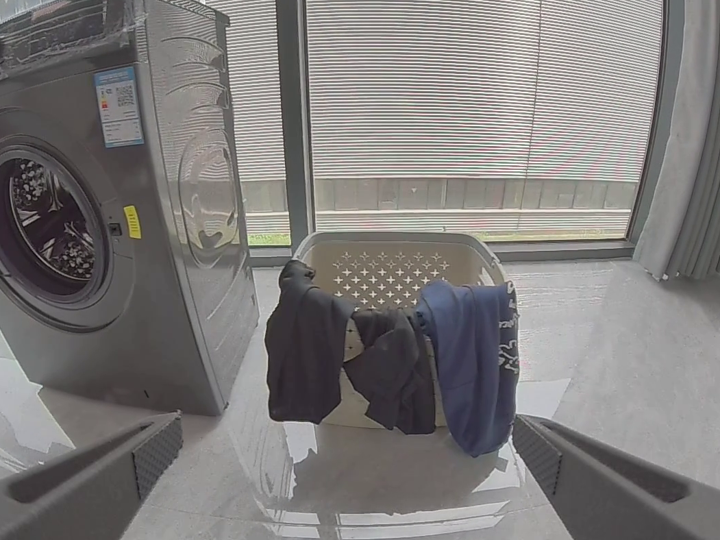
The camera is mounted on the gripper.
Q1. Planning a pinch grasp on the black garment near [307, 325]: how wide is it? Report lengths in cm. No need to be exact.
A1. 13 centimetres

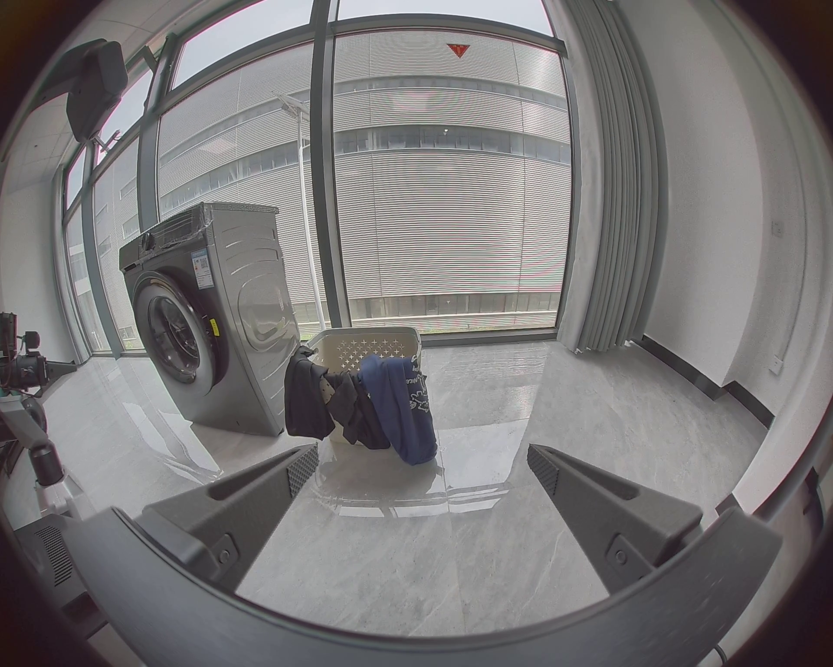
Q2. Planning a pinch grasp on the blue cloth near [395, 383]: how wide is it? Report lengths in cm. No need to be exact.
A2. 15 centimetres

